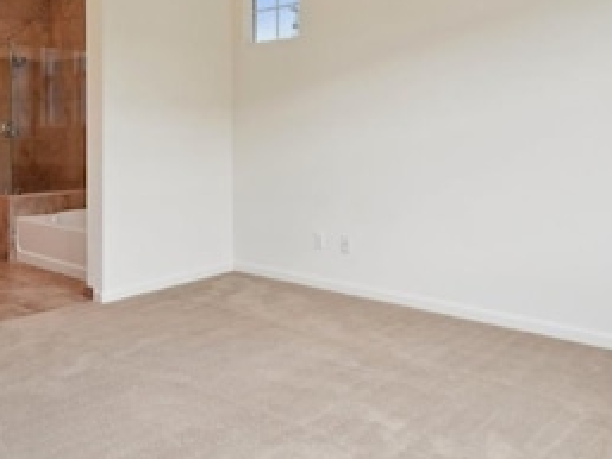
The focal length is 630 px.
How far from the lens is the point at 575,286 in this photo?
12.4 ft

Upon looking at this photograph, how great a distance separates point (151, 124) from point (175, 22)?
82cm

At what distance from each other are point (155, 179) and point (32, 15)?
3.51 m

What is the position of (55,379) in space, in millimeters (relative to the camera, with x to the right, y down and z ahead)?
(-1201, 699, 2947)

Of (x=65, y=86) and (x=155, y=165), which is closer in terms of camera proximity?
(x=155, y=165)

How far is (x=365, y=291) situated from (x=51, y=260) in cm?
266

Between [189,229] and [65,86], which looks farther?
[65,86]

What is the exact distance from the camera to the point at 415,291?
437 centimetres

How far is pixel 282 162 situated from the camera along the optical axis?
16.1 ft

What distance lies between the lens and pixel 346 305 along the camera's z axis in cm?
440

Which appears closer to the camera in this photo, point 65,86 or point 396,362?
point 396,362

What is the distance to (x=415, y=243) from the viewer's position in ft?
14.2

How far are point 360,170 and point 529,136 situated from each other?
115 cm

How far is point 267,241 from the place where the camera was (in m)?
5.08

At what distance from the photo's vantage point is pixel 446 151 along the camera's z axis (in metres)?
4.09

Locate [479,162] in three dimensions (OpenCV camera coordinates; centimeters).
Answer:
(102, -43, 398)

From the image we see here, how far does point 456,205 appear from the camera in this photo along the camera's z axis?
411cm

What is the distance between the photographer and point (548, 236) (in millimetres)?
3805

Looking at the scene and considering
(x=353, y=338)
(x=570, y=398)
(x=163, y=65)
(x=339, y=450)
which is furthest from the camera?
(x=163, y=65)

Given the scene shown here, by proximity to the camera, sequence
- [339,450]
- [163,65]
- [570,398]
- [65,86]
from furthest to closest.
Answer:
[65,86]
[163,65]
[570,398]
[339,450]

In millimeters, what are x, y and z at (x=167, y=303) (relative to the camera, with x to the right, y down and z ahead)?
(-972, 486, 4301)

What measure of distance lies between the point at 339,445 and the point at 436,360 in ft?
3.57

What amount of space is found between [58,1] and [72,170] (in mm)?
1987
